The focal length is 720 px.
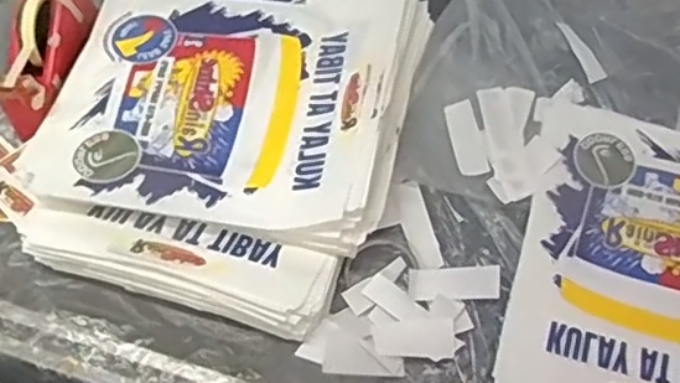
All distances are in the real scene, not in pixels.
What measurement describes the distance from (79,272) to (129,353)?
11.0 cm

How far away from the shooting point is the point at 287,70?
0.88m

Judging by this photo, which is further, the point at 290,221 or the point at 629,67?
the point at 629,67

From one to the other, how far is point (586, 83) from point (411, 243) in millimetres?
303

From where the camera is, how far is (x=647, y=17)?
3.032 feet

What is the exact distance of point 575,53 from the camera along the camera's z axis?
900 mm

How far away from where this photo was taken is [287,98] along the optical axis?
0.86m

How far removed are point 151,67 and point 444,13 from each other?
1.246 feet

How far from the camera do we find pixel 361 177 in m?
0.76

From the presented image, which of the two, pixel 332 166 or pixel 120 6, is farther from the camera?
pixel 120 6

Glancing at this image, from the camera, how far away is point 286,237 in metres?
0.78

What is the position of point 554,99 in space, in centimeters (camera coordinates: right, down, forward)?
(26.3, -11.2, 87.3)

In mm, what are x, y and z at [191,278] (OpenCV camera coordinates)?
(-153, 90, 761)

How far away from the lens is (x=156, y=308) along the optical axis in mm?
811

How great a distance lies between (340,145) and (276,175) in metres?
0.08

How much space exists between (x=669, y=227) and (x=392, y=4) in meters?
0.42

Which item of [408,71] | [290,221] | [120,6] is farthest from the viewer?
[120,6]

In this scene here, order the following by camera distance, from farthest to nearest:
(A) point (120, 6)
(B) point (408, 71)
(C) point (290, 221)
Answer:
(A) point (120, 6) → (B) point (408, 71) → (C) point (290, 221)

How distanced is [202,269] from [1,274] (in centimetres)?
24.5

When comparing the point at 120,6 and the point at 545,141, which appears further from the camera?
the point at 120,6

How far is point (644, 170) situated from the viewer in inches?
32.89

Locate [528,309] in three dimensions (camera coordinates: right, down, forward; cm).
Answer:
(20.5, 12.8, 77.3)

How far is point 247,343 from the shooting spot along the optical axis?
781mm
